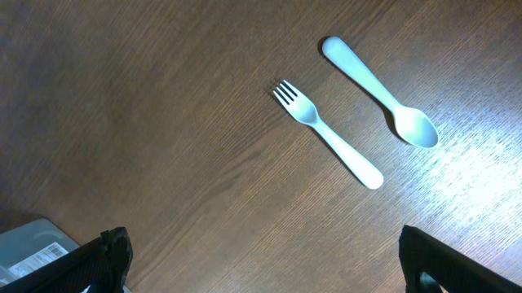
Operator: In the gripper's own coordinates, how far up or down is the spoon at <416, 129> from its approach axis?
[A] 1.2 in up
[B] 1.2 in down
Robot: [B]
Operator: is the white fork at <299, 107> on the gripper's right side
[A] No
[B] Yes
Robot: [B]
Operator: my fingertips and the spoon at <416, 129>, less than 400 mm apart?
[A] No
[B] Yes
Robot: [B]
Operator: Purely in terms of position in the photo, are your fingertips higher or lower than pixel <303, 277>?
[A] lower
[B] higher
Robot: [B]
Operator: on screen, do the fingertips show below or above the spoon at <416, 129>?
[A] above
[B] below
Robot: [B]
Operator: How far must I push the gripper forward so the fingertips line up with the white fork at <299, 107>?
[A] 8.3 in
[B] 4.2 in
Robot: [A]
